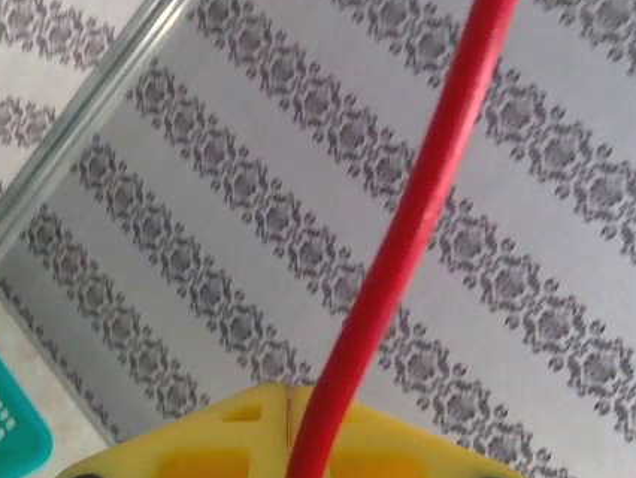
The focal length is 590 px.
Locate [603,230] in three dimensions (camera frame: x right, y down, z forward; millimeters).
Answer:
(289, -9, 610)

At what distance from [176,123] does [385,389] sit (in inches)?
16.44

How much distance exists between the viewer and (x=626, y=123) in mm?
595

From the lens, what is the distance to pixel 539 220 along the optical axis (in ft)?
2.06

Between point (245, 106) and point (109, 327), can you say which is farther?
point (109, 327)

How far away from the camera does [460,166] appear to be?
64.8 centimetres

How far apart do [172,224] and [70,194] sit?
0.555 ft

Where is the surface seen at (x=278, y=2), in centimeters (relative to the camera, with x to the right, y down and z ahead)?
(-4.8, -28.8, 69.7)

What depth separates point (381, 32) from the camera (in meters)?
0.66

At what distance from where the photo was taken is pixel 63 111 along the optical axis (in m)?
0.76

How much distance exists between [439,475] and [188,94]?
72.9cm

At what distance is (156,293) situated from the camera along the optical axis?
0.77 meters

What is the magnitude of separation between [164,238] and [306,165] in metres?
0.22

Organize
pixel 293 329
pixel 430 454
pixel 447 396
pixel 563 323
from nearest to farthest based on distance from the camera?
1. pixel 430 454
2. pixel 563 323
3. pixel 447 396
4. pixel 293 329

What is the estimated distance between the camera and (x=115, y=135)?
77.7cm

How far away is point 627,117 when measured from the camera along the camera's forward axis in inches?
23.42

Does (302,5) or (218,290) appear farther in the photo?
(218,290)
